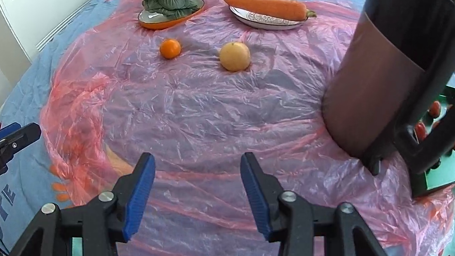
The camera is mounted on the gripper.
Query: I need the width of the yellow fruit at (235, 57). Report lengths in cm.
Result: 4.9cm, roughly.
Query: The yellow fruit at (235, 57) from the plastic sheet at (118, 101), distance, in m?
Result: About 0.197m.
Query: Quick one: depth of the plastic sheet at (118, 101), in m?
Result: About 0.311m.
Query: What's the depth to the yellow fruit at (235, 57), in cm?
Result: It's roughly 31.2cm from the lens.
